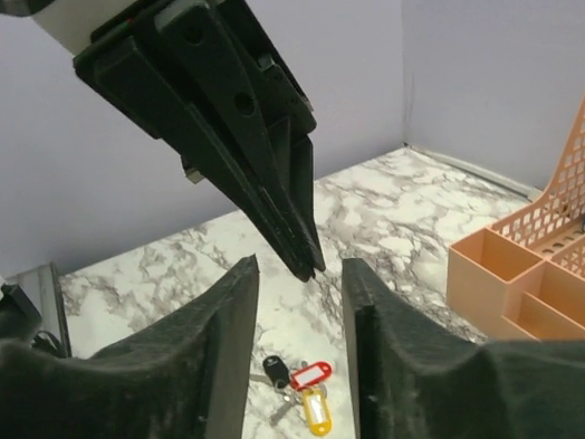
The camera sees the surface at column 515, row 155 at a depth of 29 inches.
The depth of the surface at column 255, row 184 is 8 inches.
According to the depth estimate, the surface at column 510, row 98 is 28 inches from the camera.
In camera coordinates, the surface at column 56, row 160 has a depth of 27 inches.
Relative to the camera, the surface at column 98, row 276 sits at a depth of 27 inches.
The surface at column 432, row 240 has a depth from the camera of 26 inches.
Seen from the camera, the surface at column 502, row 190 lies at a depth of 29 inches.
